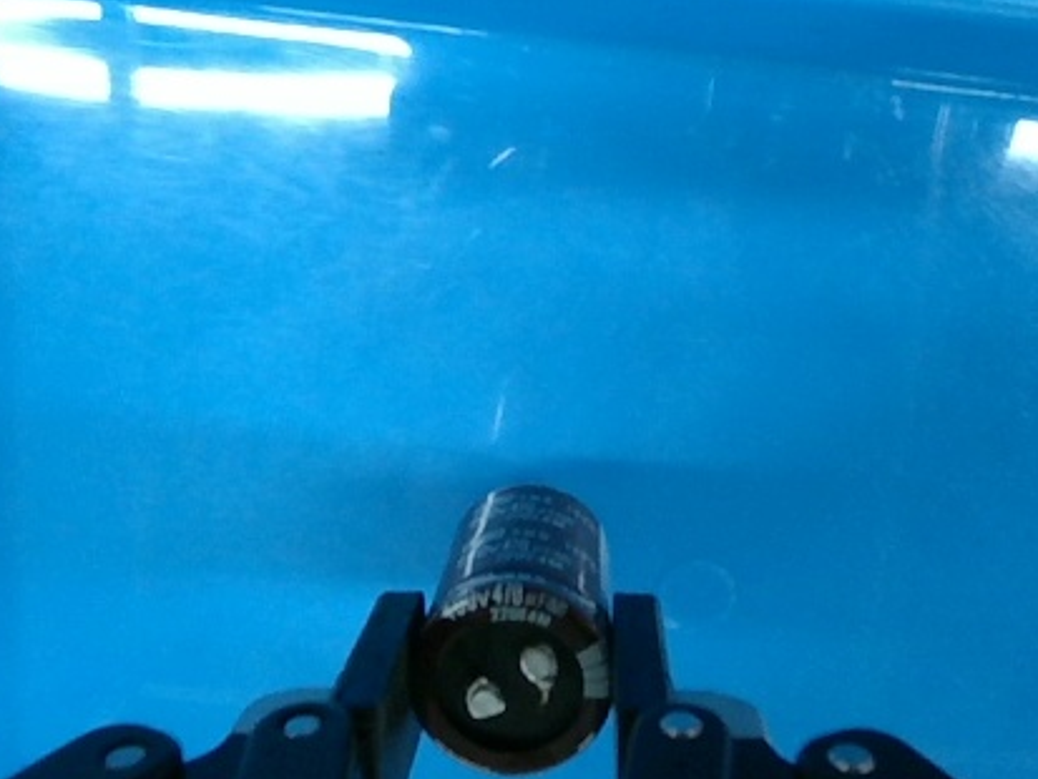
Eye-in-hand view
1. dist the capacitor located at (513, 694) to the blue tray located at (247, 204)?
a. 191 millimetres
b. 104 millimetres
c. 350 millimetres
b. 104 millimetres
